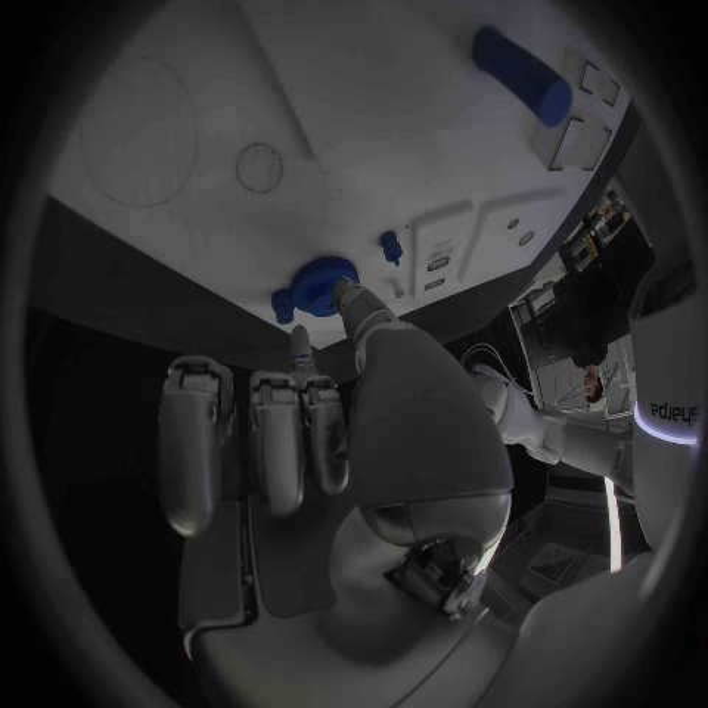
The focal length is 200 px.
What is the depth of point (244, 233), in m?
0.105
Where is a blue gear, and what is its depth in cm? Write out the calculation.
Position in the image: (313, 286)
Opposite edges: (304, 310), (341, 259)
Size in the image = sqrt((341 - 304)^2 + (310 - 259)^2) = 63 px
Real size ≈ 4.7 cm
Depth = focal length * real size / size in the image = 200 * 4.7 / 63 = 14.9 cm
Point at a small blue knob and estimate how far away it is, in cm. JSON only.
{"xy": [280, 301], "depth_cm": 16.1}
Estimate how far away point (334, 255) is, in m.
0.148
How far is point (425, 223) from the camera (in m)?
0.129
